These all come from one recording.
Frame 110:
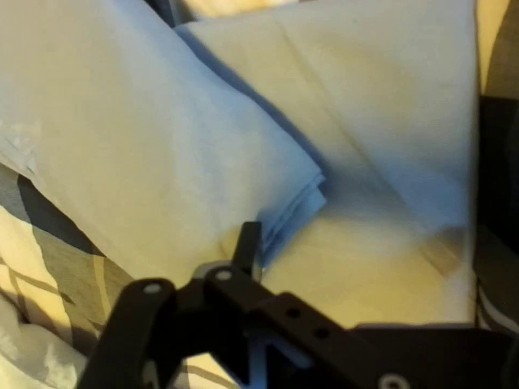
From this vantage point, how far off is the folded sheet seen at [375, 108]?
It's roughly 161 mm from the lens.
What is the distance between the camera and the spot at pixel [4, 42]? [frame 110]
It's about 264 mm away.
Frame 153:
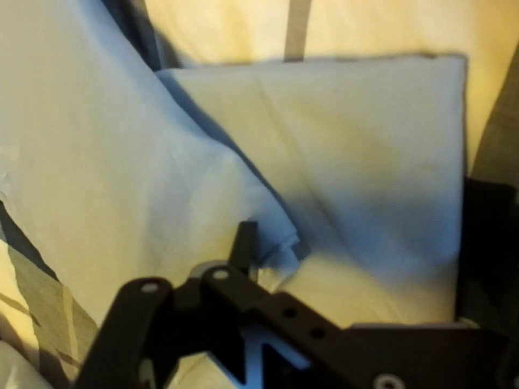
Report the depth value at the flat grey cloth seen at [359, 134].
Approximately 145 mm.
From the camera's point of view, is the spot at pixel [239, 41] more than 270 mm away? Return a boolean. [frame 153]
false
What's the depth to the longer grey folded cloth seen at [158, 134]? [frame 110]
Approximately 199 mm.
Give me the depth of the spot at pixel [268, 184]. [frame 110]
The camera is 177 mm from the spot at pixel [268, 184].
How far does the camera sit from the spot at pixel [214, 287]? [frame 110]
Somewhere near 111 mm.
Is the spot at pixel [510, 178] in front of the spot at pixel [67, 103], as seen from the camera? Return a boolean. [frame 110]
true
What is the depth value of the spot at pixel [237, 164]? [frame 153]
It's about 169 mm away.
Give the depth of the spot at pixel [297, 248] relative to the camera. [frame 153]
174 mm.
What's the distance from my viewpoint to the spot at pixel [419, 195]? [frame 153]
I'd say 140 mm.
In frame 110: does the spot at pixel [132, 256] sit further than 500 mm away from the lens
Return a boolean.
false
